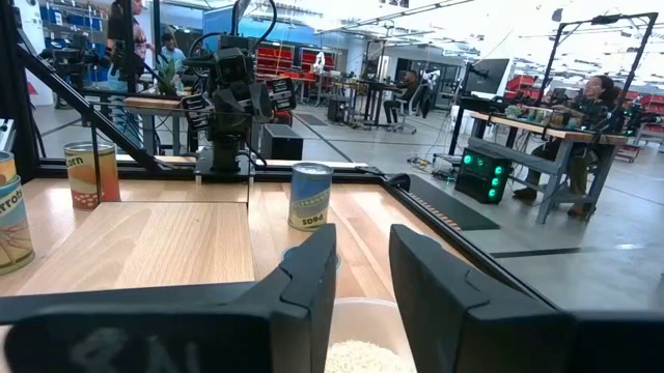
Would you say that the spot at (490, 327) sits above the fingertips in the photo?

No.

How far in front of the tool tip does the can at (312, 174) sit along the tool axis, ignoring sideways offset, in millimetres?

407 mm.

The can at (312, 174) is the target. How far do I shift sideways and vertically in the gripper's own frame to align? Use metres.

Left by 0.04 m / down by 0.11 m.

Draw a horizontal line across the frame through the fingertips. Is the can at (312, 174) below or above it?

Above.

